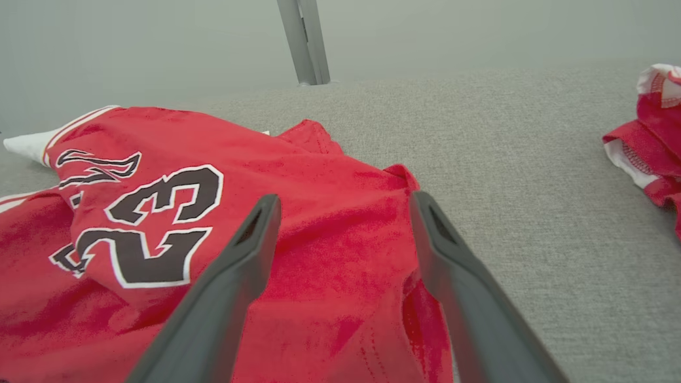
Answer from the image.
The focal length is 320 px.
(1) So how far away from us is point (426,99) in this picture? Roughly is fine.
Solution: Around 0.32 metres
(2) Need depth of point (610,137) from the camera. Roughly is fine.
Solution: Around 0.21 metres
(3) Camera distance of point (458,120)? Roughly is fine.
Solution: Around 0.28 metres
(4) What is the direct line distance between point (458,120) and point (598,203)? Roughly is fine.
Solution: Around 0.12 metres
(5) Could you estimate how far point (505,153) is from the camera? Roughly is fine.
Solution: Around 0.24 metres
